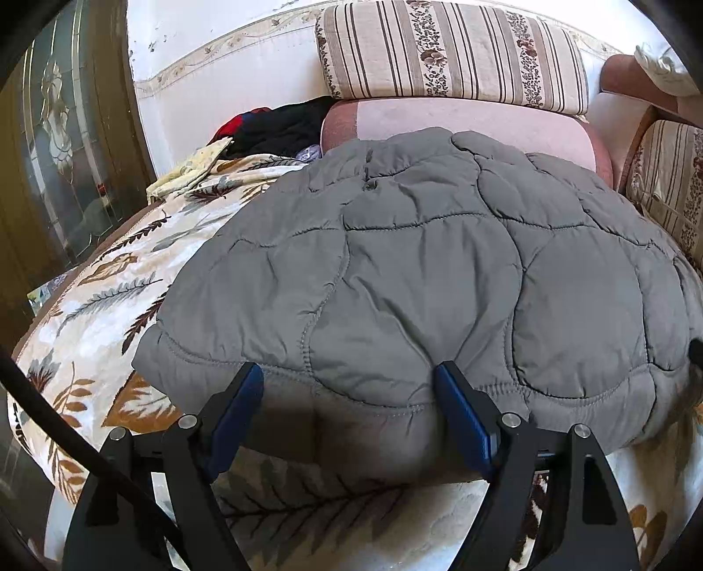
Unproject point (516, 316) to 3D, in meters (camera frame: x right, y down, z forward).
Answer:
(0.071, 0.010, 0.100)

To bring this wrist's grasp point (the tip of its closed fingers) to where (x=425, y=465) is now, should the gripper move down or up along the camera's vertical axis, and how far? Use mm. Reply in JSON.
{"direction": "down", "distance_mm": 34}

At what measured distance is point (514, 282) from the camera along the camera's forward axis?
109 millimetres

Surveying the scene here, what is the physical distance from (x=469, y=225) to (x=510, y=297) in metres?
0.05

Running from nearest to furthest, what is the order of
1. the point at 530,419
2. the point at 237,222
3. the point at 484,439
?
the point at 484,439
the point at 530,419
the point at 237,222

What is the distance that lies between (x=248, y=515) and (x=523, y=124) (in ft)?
2.62

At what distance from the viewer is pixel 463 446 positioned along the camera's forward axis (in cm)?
7.1

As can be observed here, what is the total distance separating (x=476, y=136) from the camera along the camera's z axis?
0.741 feet

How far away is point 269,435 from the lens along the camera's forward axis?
0.355ft

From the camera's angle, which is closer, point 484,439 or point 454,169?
point 484,439

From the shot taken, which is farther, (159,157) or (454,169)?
(159,157)

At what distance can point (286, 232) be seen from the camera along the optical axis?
181 mm

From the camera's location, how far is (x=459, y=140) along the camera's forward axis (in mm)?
219

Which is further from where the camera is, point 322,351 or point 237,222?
point 237,222

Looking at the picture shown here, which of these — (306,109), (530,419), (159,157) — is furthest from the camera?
(159,157)

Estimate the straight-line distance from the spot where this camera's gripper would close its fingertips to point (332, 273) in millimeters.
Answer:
46

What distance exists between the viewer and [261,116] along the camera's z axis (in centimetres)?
70.2

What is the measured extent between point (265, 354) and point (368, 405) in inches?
2.01

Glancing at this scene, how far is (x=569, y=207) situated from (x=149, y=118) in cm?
142.1

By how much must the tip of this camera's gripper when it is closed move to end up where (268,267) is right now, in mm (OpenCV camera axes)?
(-48, -50, 24)

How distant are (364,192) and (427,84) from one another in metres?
0.55

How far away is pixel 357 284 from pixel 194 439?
9.4 cm

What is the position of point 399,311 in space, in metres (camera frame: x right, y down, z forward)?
(0.021, 0.007, 0.112)

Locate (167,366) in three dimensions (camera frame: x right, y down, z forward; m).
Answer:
(-0.100, 0.040, 0.120)

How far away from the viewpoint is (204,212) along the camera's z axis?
499 millimetres

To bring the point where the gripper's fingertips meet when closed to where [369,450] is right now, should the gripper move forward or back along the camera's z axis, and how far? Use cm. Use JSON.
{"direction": "back", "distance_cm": 3.6}

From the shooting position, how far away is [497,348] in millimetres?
96
